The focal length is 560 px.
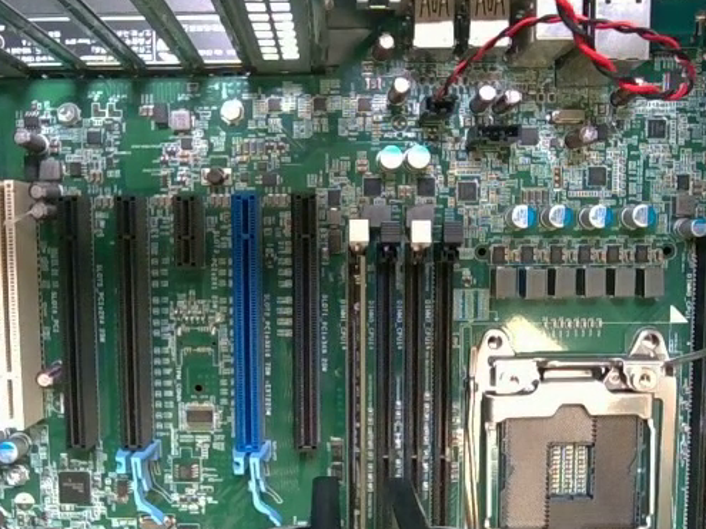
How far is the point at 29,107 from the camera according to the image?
0.196m

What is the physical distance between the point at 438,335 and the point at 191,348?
0.294 feet

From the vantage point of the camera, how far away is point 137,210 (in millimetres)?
192

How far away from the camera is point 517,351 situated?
20.7 centimetres

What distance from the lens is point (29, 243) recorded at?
0.191 metres

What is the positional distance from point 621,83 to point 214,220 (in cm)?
13.9

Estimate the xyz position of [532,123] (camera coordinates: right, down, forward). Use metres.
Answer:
(0.064, -0.050, 0.205)

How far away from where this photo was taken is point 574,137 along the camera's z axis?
0.199m

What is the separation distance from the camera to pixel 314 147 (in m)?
0.202

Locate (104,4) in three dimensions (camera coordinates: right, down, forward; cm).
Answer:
(-8.9, -9.3, 19.7)

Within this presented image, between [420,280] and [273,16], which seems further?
[420,280]

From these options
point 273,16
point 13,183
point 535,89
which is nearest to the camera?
point 273,16

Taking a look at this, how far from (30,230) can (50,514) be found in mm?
107

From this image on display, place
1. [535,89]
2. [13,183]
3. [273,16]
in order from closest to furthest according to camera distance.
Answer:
[273,16], [13,183], [535,89]

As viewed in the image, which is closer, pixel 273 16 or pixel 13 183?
pixel 273 16

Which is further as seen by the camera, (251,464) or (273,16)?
(251,464)

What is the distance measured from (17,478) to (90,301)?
7.3 centimetres

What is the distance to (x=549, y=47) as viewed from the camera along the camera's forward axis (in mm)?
184

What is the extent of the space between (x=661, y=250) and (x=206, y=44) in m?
0.179

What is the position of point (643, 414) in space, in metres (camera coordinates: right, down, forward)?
(0.105, 0.054, 0.205)

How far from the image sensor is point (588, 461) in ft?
0.680

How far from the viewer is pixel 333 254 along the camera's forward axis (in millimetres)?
203
